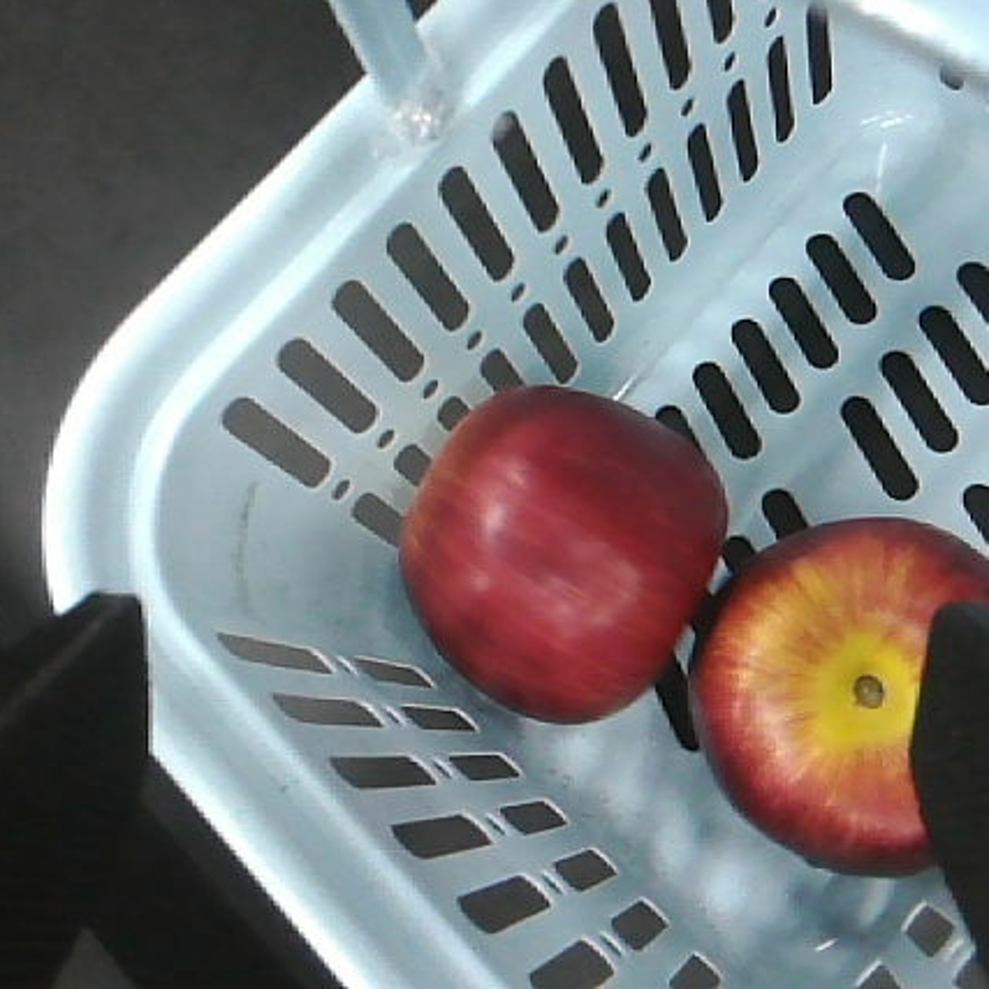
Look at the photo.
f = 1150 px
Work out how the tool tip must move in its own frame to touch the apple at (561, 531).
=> right 0.3 centimeters, down 5.5 centimeters and forward 13.7 centimeters
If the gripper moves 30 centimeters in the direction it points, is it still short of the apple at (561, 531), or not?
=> no
